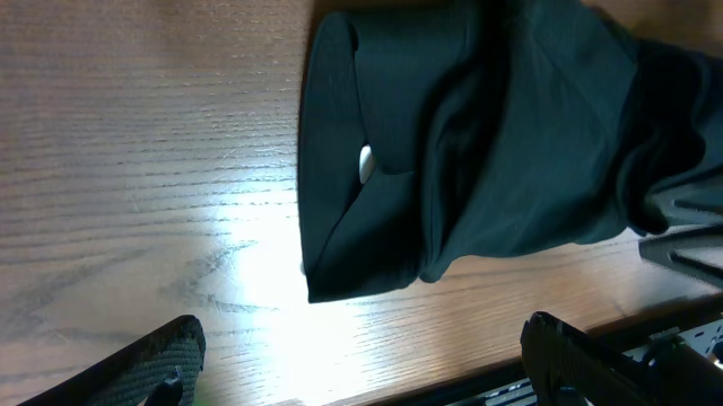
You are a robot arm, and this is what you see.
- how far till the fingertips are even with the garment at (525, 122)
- 15.5 centimeters
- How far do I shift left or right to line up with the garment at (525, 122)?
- Right: 10.1 centimeters
